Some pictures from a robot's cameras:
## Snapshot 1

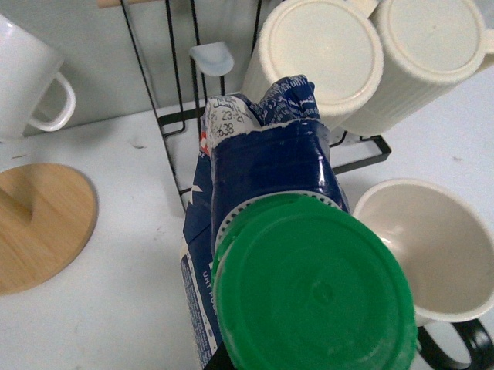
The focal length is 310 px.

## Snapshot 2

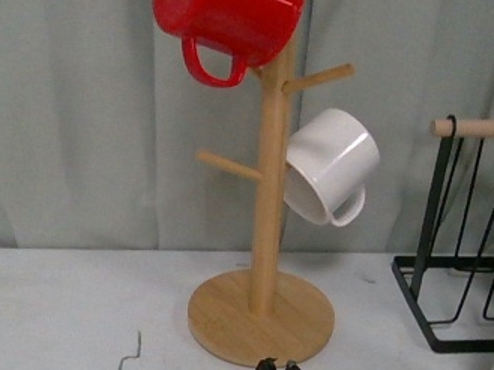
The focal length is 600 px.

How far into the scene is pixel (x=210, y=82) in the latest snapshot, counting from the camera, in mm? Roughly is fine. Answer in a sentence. The estimated depth of pixel (x=210, y=82) in the latest snapshot from the camera is 373 millimeters.
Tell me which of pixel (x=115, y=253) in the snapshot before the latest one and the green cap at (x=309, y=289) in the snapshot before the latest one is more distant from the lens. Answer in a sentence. Given pixel (x=115, y=253) in the snapshot before the latest one and the green cap at (x=309, y=289) in the snapshot before the latest one, the farther one from the lens is pixel (x=115, y=253) in the snapshot before the latest one.
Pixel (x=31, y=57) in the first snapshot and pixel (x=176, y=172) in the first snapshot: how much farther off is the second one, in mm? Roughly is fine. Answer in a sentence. Pixel (x=176, y=172) in the first snapshot is more remote from the camera than pixel (x=31, y=57) in the first snapshot by 130 millimeters.
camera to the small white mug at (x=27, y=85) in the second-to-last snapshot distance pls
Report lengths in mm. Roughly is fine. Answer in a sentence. The small white mug at (x=27, y=85) in the second-to-last snapshot lies at roughly 190 millimeters from the camera.
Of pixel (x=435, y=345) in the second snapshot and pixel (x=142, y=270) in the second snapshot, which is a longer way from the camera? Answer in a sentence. Of the two, pixel (x=435, y=345) in the second snapshot and pixel (x=142, y=270) in the second snapshot, the farther is pixel (x=142, y=270) in the second snapshot.
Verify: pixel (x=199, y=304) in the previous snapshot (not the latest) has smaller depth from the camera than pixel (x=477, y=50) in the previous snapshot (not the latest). yes
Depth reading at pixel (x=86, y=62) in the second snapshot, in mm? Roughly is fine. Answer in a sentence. In camera coordinates, pixel (x=86, y=62) in the second snapshot has a depth of 488 millimeters.
